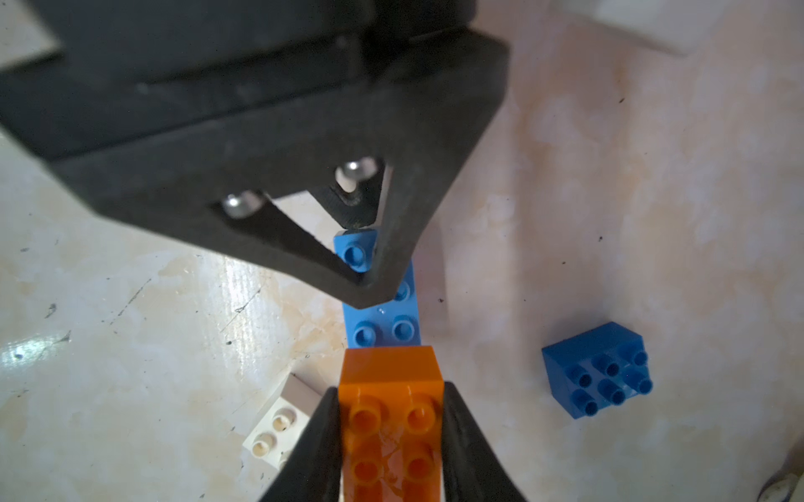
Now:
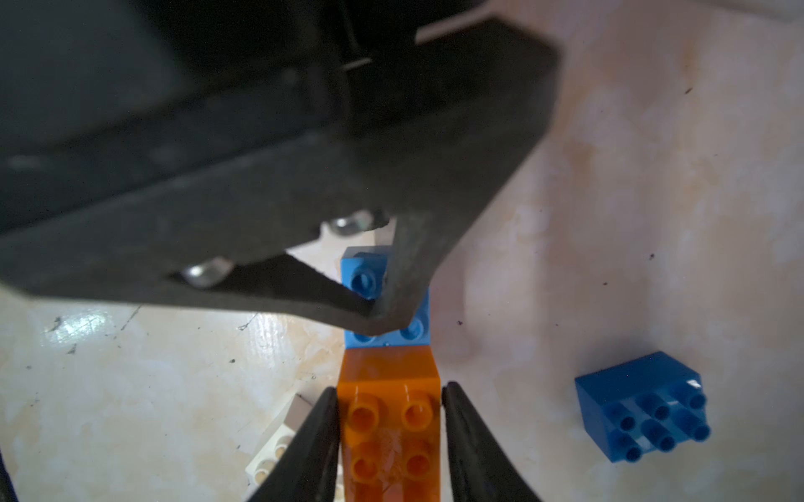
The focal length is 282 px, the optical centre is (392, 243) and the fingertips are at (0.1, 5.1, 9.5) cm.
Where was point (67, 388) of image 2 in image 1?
[59, 377]
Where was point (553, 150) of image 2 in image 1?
[517, 147]
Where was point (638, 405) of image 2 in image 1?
[594, 365]
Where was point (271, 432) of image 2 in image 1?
[265, 410]
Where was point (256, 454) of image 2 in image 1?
[251, 432]
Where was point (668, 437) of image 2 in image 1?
[619, 391]
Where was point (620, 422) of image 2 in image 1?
[579, 381]
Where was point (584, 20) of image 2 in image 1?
[537, 41]
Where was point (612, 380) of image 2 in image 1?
[573, 347]
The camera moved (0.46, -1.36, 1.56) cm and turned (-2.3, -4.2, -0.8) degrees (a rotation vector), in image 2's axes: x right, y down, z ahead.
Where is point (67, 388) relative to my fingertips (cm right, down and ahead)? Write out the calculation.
In image 1: (59, 377)
Lens distortion: small
Corrected for the turn = (59, 377) rotated by (2.3, 4.2, 0.8) degrees = (108, 350)
Parallax in x = 108 - 67 = 41 px
Pixels from centre = 108 - 392 = -284 px
Depth = (focal length * move right - pixels from centre * move ahead) / parallax = (282 * 0.46 - (-284) * 1.56) / 41 = (129.72 - (-443.04)) / 41 = 572.76 / 41 = 14.0 cm
Right of the camera ~ -16.2 cm
Down from the camera ~ 6.8 cm
From the fingertips = (right, down, depth) - fingertips = (-16.2, 6.8, 14.0) - (0.1, 5.1, 9.5) = (-16.3, 1.7, 4.5) cm
Is that point where the fingertips would close? no
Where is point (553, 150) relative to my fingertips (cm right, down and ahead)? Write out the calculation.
In image 1: (517, 147)
Lens distortion: small, but non-square pixels can throw off triangulation
Depth by eye ~ 13.2 cm
Right of the camera ~ 7.5 cm
Down from the camera ~ -4.0 cm
From the fingertips = (right, down, depth) - fingertips = (7.5, -4.0, 13.2) - (0.1, 5.1, 9.5) = (7.4, -9.1, 3.7) cm
Is that point where the fingertips would close? no
